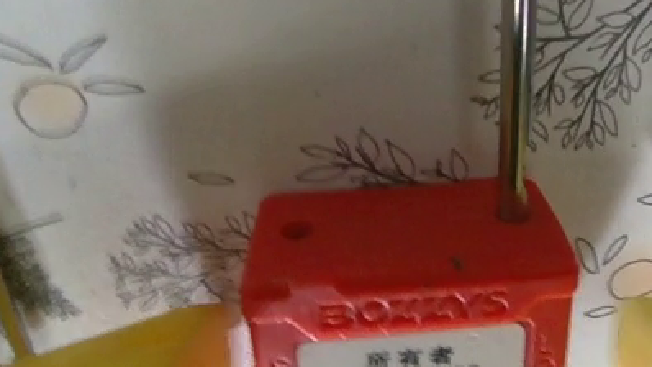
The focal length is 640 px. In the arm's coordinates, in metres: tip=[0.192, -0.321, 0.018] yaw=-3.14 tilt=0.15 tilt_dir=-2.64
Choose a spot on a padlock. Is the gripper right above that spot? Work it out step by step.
Padlock: pixel (410, 310)
Going straight down, the gripper lands at: (425, 332)
Offset right in the picture ≈ -0.004 m
Offset up in the picture ≈ 0.018 m
Picture right, in the arm's axes = (cos(yaw), sin(yaw)) = (cos(-3.14), sin(-3.14)) = (-1.000, -0.002)
Picture up, in the arm's axes = (-sin(yaw), cos(yaw)) = (0.002, -1.000)
Move = offset right * picture right + offset up * picture up = -0.004 * (-1.000, -0.002) + 0.018 * (0.002, -1.000) = (0.004, -0.018) m
Goal = tip + move = (0.192, -0.321) + (0.004, -0.018) = (0.196, -0.339) m
Length of the move = sqrt(0.004^2 + (-0.018)^2) = 0.018 m
Lined up (within 0.02 m)? 0.018 < 0.02, so yes
